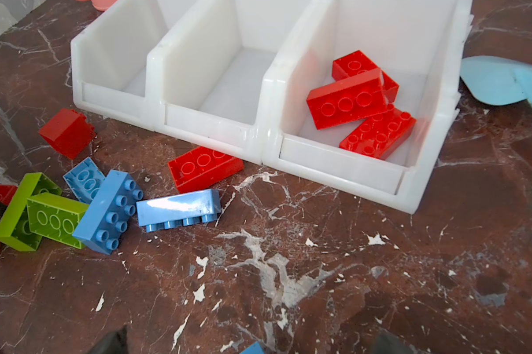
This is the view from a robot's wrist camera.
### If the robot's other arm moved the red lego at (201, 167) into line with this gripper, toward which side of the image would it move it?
Right.

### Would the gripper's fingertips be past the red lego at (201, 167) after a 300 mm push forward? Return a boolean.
True

